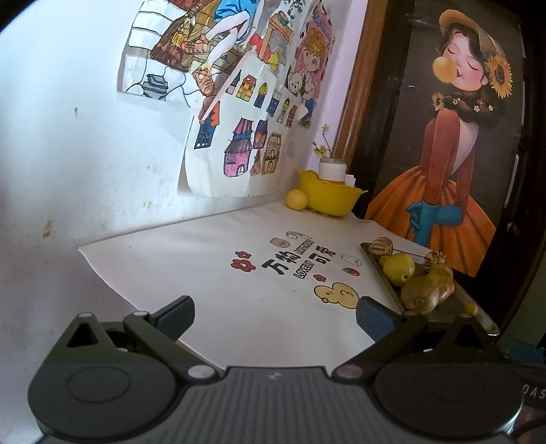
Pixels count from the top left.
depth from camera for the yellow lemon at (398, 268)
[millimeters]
360 millimeters or so.
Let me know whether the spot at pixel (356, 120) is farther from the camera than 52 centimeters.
Yes.
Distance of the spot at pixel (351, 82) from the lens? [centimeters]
I'd estimate 73.4 centimeters.
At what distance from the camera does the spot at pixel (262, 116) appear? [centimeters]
I'd say 46.8 centimeters.
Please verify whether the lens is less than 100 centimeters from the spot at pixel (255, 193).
Yes.
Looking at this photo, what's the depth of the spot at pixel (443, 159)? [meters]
0.841 meters or so.
